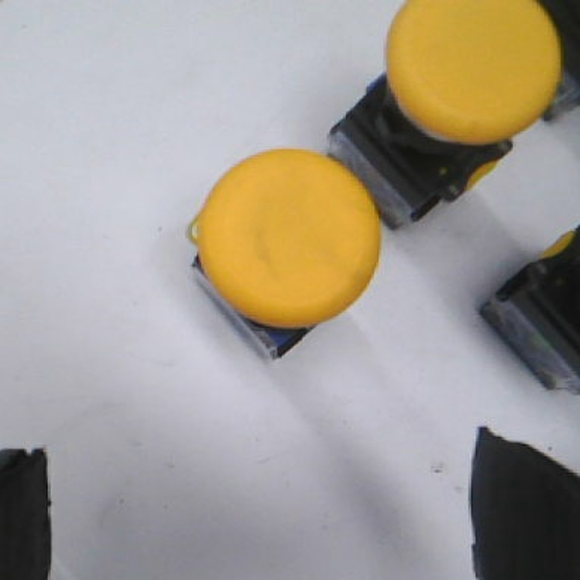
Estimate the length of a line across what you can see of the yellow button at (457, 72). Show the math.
Physical size ≈ 3.7 cm
Opposite edges: (388, 72), (561, 72)
Size in pixels = 561 - 388 = 173 px
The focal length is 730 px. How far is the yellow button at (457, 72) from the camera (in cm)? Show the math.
Depth = focal length * physical size / size in pixels = 730 * 3.7 / 173 = 15.6 cm
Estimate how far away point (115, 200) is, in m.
0.22
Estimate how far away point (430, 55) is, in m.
0.15
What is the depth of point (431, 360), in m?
0.22
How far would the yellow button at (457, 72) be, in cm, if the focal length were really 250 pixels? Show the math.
Depth = focal length * physical size / size in pixels = 250 * 3.7 / 173 = 5.3 cm
